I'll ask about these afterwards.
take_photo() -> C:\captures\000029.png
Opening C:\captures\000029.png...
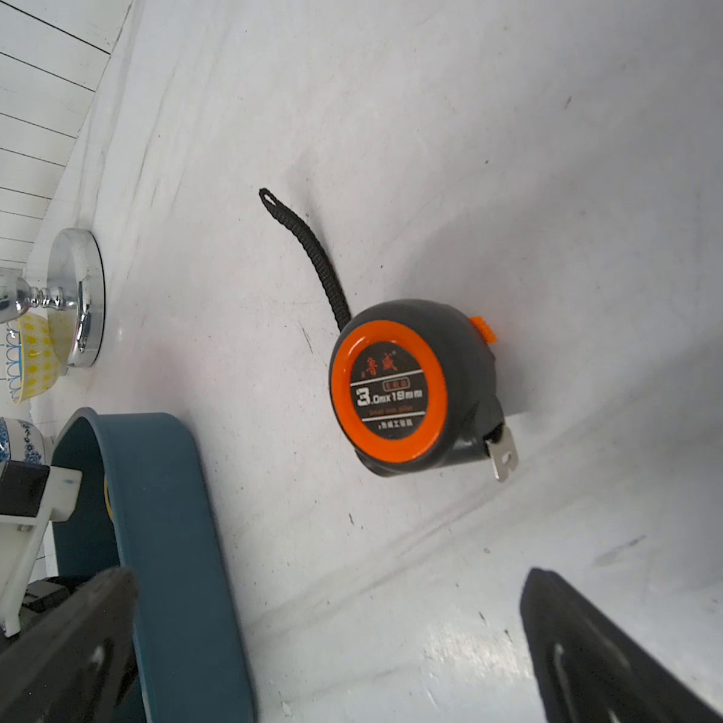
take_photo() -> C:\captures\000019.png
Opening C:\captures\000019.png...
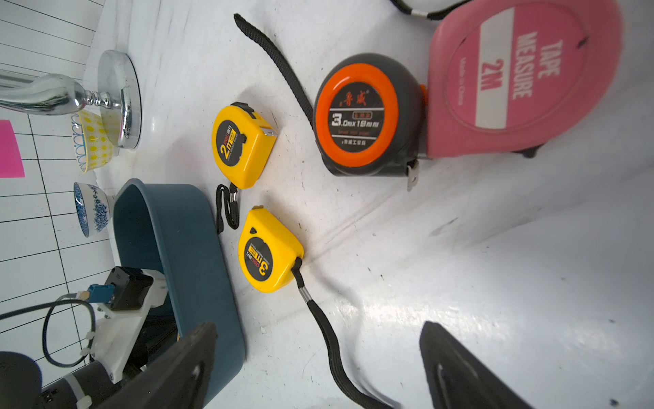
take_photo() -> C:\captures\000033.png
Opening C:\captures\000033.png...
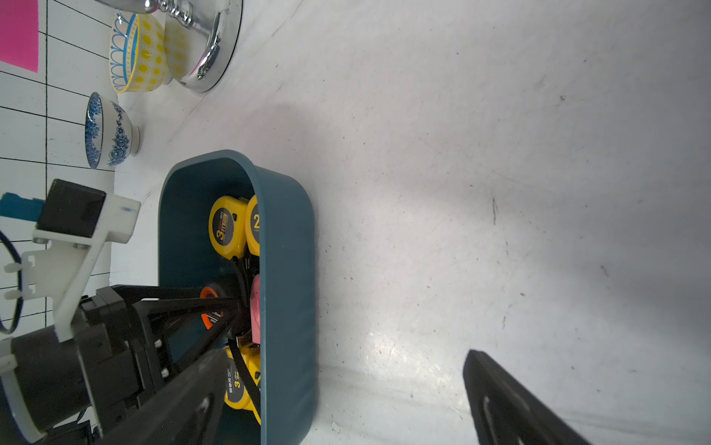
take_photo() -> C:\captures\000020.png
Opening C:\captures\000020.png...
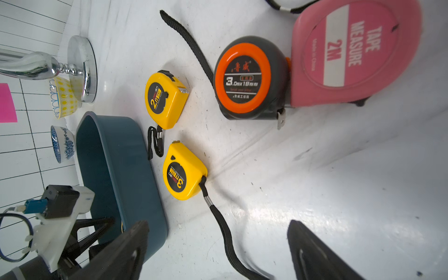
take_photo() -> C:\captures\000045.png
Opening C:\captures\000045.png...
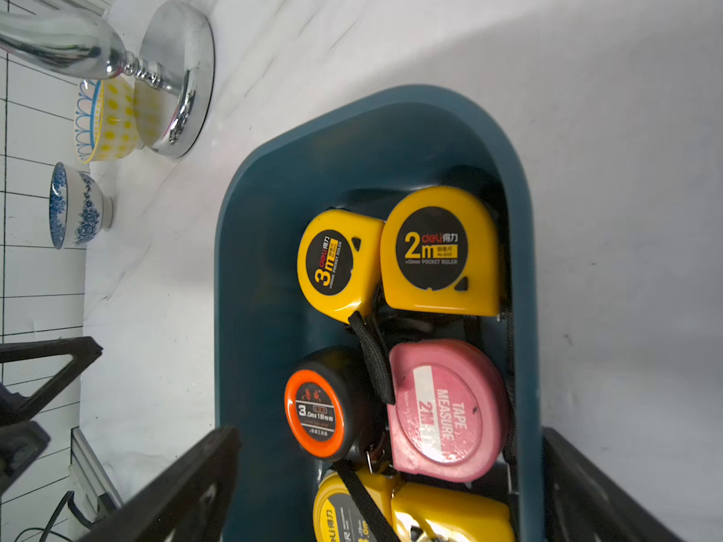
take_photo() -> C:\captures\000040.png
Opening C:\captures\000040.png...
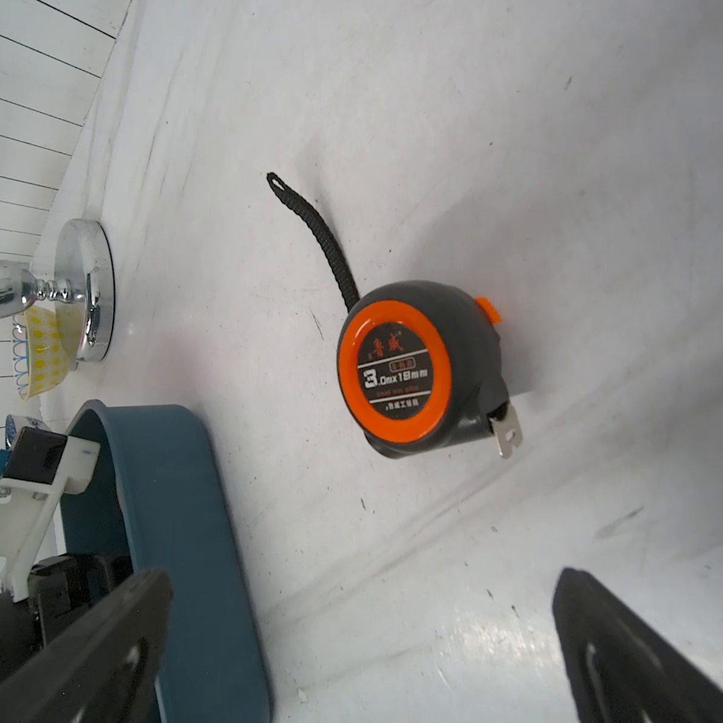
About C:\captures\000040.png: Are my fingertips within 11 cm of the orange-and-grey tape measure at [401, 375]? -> Yes
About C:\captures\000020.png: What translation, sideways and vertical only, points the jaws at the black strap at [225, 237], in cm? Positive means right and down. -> 0.7, 6.6
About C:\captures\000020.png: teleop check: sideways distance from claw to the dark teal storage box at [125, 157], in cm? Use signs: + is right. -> -14.0
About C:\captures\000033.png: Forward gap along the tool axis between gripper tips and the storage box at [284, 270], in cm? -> 8.2
